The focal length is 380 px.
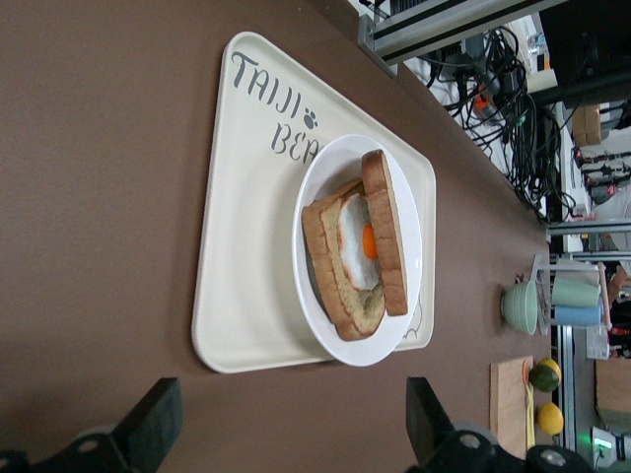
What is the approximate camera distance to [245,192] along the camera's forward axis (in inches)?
11.82

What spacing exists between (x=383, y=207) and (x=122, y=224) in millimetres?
201

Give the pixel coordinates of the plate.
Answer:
(330, 340)

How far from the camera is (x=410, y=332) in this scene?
0.500 meters

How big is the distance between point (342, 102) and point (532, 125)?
869 mm

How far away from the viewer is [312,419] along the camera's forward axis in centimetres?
35.0

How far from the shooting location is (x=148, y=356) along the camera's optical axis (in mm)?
234

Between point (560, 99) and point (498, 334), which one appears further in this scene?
point (560, 99)

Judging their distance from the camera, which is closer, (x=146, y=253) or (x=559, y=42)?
(x=146, y=253)

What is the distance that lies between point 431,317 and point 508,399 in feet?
1.441

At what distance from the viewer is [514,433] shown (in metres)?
0.843

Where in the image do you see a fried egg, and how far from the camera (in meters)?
(357, 242), 0.348 meters

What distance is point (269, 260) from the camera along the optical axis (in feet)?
1.042

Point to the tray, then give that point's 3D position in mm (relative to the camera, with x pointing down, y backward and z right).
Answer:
(246, 246), at (5, -298, -56)

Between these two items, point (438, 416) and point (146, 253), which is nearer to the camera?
point (438, 416)

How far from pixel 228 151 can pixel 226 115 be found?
27 millimetres

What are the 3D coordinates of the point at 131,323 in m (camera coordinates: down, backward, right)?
(0.050, -0.227, -0.112)

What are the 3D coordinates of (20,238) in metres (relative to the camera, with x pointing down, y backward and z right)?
(-0.001, -0.187, -0.148)

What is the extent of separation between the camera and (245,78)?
0.304m

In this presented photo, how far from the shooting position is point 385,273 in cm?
34.1
